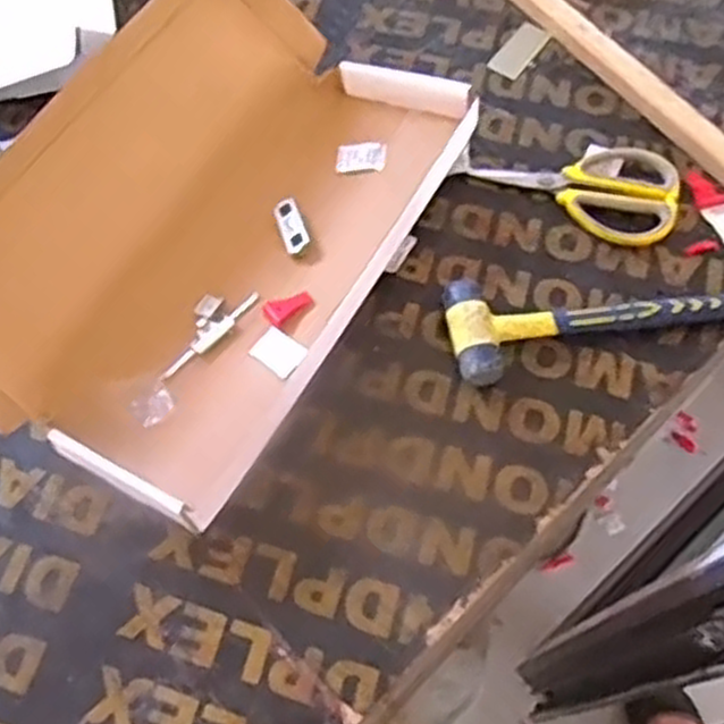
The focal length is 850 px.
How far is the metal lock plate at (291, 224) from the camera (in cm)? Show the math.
Endpoints: (281, 199), (302, 254)
Actual span: about 4.7 cm
Apparent span = sqrt((302 - 281)^2 + (254 - 199)^2) = 59 px
Distance = focal length * actual span / apparent span = 850 * 4.7 / 59 = 67.7 cm
